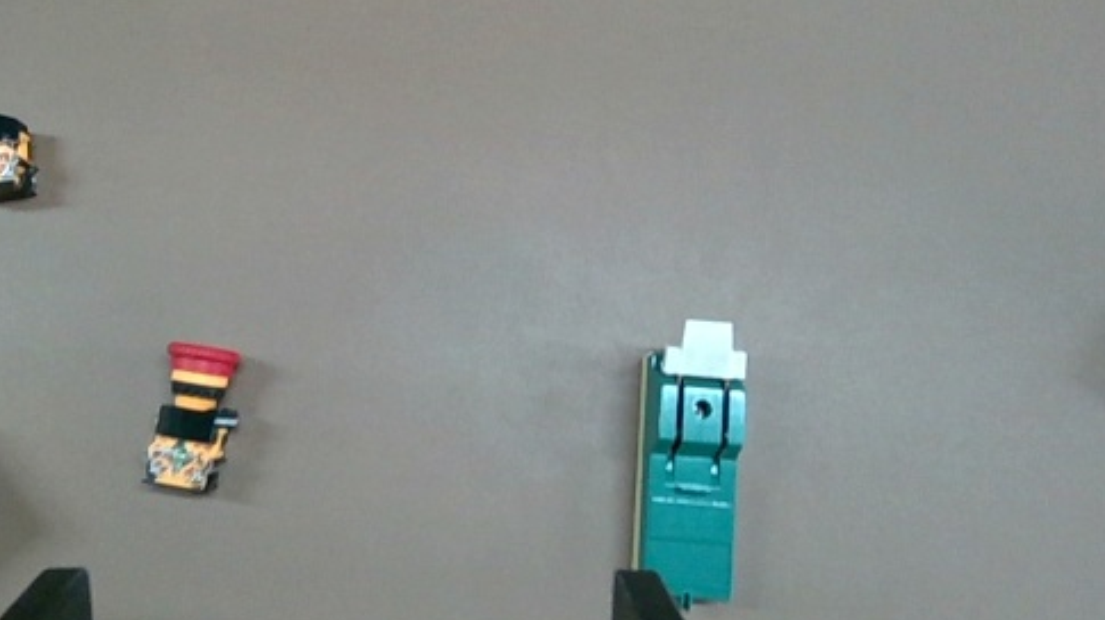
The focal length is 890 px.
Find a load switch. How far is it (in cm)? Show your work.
Position in the image: (693, 479)
Edges: (635, 460), (738, 466)
Apparent size = √((738 − 635)² + (466 − 460)²) = 103 px
True size ≈ 4.9 cm
Depth = focal length × true size / apparent size = 890 × 4.9 / 103 = 42.3 cm
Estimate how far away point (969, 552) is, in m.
0.446
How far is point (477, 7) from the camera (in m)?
0.519
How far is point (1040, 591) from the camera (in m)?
0.440
